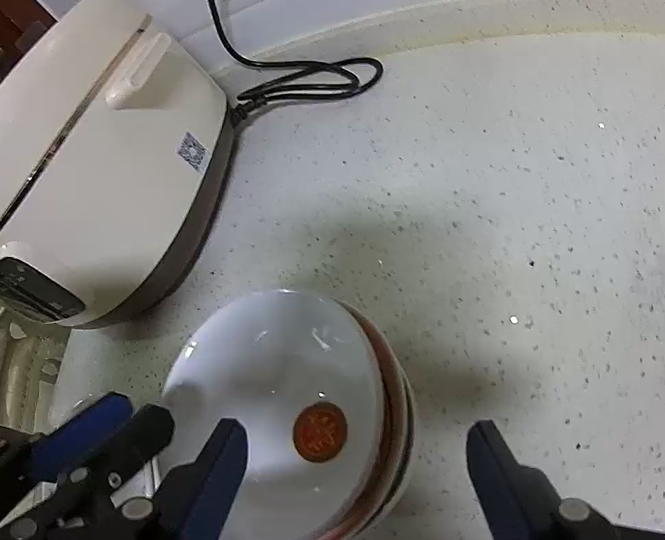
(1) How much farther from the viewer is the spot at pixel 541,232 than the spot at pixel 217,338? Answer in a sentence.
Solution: From the camera, the spot at pixel 541,232 is more distant than the spot at pixel 217,338 by 3.7 cm.
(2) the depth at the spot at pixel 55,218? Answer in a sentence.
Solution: The distance from the camera to the spot at pixel 55,218 is 22.1 cm.
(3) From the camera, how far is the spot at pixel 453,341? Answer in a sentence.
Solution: The photo places the spot at pixel 453,341 at a depth of 19.0 cm.
